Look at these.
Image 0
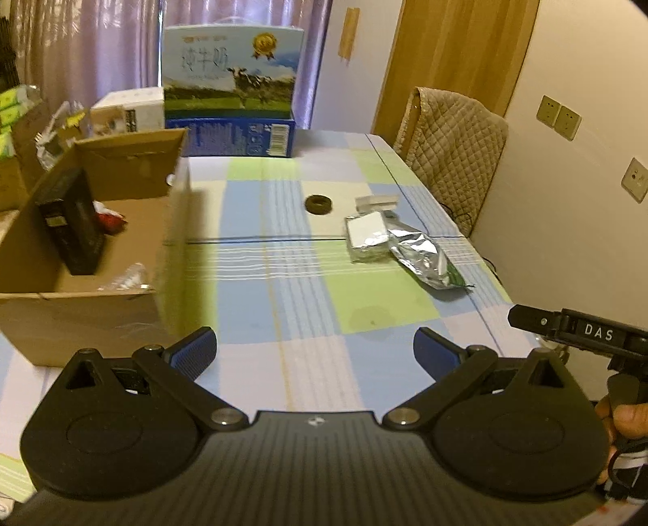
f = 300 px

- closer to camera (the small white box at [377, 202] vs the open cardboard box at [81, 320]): The open cardboard box.
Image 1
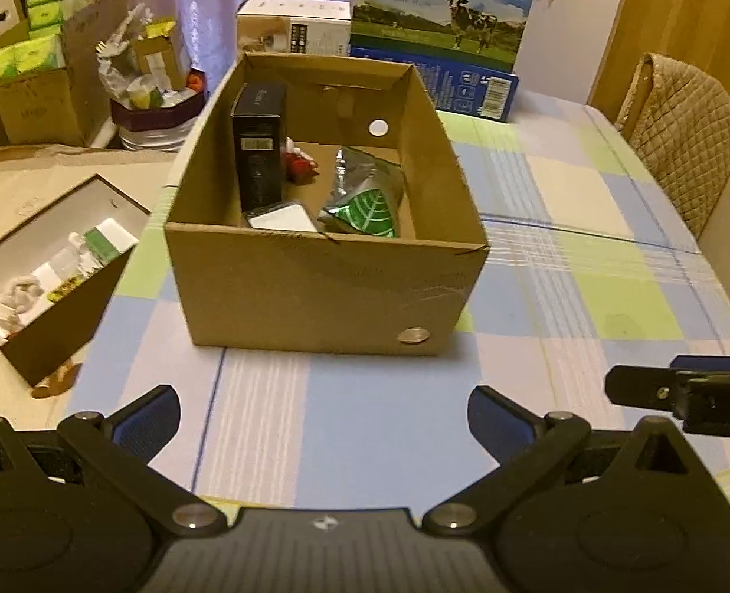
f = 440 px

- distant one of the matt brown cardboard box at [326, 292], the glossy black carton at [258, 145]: The glossy black carton.
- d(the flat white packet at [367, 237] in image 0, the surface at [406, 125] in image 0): 55.8 centimetres.
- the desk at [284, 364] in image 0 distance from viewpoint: 31.4 centimetres.
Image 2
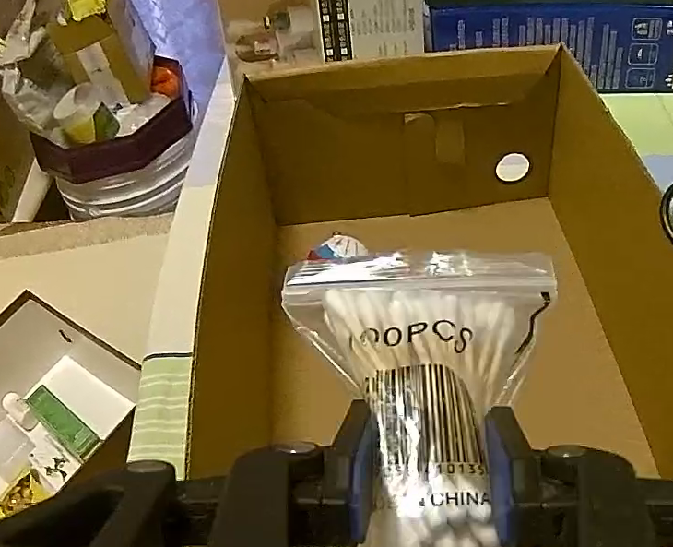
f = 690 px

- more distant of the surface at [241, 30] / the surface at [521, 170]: The surface at [241, 30].
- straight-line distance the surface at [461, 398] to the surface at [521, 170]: 36.8 centimetres.
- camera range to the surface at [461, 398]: 14.5 centimetres.
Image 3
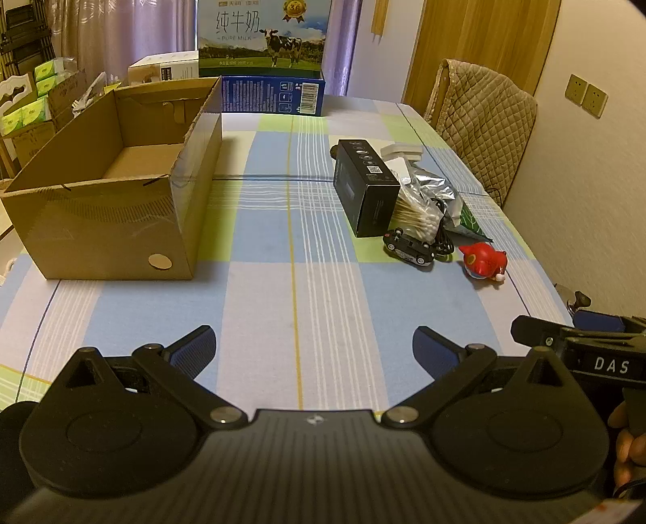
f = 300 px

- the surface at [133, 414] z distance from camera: 5.2 centimetres.
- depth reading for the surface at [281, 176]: 46.1 centimetres.
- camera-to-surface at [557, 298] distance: 34.0 centimetres.
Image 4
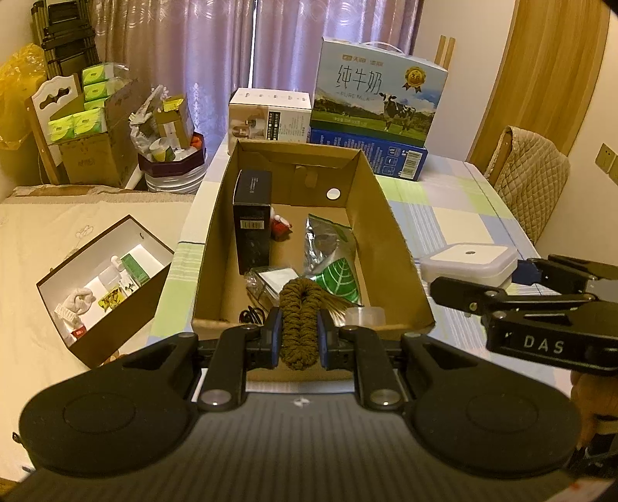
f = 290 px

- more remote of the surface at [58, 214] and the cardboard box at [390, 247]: The surface at [58, 214].
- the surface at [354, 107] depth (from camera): 55.7 centimetres.
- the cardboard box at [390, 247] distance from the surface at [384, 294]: 6.0 centimetres.
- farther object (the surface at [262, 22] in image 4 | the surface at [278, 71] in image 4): The surface at [278, 71] in image 4.
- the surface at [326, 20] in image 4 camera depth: 117.9 centimetres.
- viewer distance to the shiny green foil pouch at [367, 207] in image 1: 41.5 centimetres.
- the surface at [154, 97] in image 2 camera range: 113.6 centimetres.
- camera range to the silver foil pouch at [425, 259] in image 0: 43.6 centimetres.
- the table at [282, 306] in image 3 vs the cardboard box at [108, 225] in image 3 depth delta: 6.7 centimetres.
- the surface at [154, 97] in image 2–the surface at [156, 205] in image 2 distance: 18.5 centimetres.
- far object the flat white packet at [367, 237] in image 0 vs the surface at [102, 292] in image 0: The flat white packet at [367, 237] in image 0.
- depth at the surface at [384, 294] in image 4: 35.1 centimetres.
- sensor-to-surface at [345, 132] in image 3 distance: 60.6 centimetres.
